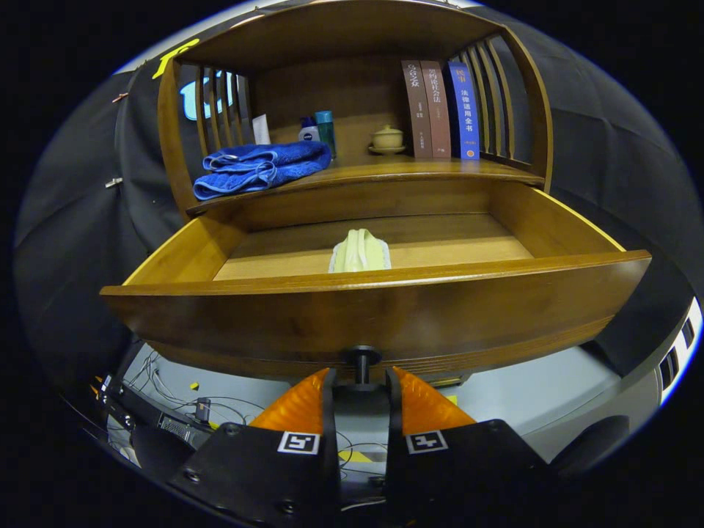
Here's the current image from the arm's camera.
Input: Estimate the camera's range to the surface at <264, 420>. In inches, please.
Output: The distance between the camera and the surface at <264, 420> comes out to 2.9 inches.
Input: Estimate the camera's range to the folded blue towel located at <259, 167>. In inches, please.
Output: The distance between the camera and the folded blue towel located at <259, 167> comes out to 11.0 inches.
Input: Estimate the camera's range to the countertop located at <402, 173>. In inches, please.
Output: The distance between the camera and the countertop located at <402, 173> comes out to 10.4 inches.
Input: Estimate the camera's range to the drawer located at <373, 322>. In inches, please.
Output: The distance between the camera and the drawer located at <373, 322> comes out to 5.2 inches.
Input: Estimate the camera's range to the surface at <429, 401>. In inches, please.
Output: The distance between the camera and the surface at <429, 401> comes out to 3.5 inches.
Input: Estimate the camera's range to the surface at <469, 354>. In inches, please.
Output: The distance between the camera and the surface at <469, 354> comes out to 5.7 inches.
